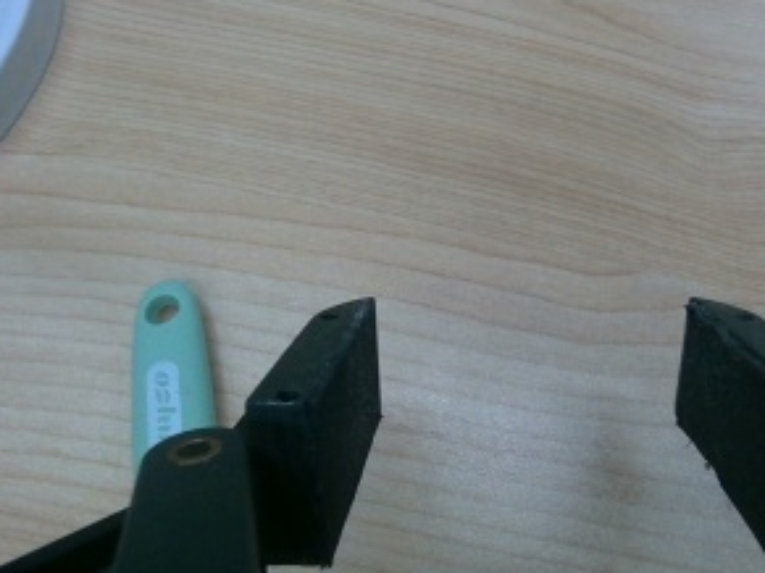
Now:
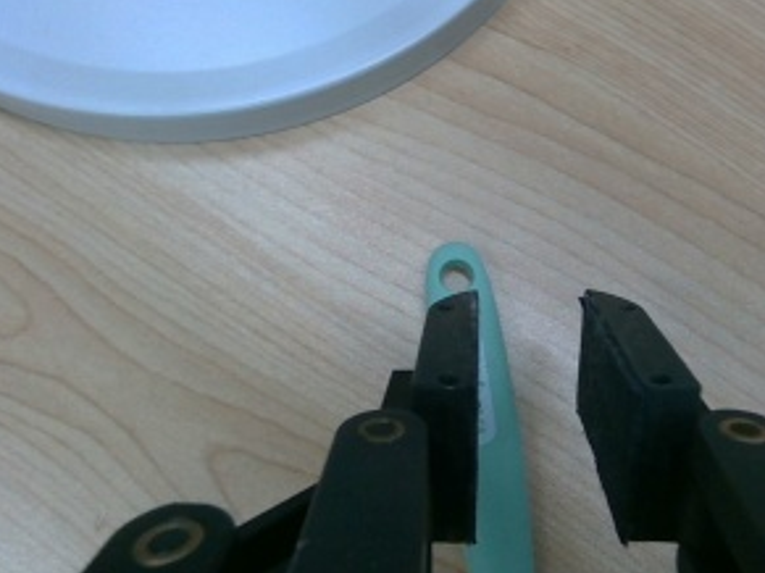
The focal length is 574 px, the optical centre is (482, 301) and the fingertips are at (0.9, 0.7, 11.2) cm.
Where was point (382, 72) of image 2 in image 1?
out of view
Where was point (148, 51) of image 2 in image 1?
out of view
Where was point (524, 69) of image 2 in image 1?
[39, 176]
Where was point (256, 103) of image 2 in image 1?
out of view
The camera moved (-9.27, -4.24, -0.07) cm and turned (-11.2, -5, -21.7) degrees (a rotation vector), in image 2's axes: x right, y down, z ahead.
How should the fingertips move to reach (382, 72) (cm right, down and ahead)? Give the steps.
Match in image 1: out of view, so can't triangulate
Depth by eye: about 14.2 cm
Right of the camera = (x - centre x) * depth / focal length = (382 - 482) * 14.2 / 574 = -2.5 cm
Down from the camera = (y - centre y) * depth / focal length = (72 - 301) * 14.2 / 574 = -5.7 cm
Offset = (right, down, depth) - fingertips = (-2.5, -5.7, 14.2) - (0.9, 0.7, 11.2) = (-3.4, -6.4, 3.0) cm
Between the fingers? no
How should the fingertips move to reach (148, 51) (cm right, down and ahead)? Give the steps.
Match in image 1: out of view, so can't triangulate
Depth by eye: about 13.9 cm
Right of the camera = (x - centre x) * depth / focal length = (148 - 482) * 13.9 / 574 = -8.1 cm
Down from the camera = (y - centre y) * depth / focal length = (51 - 301) * 13.9 / 574 = -6.1 cm
Offset = (right, down, depth) - fingertips = (-8.1, -6.1, 13.9) - (0.9, 0.7, 11.2) = (-9.0, -6.8, 2.7) cm
Between the fingers? no
